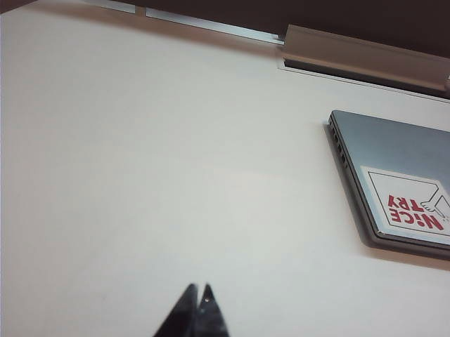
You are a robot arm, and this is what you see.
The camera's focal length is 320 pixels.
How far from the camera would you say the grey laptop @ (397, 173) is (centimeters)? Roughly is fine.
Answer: 35 centimeters
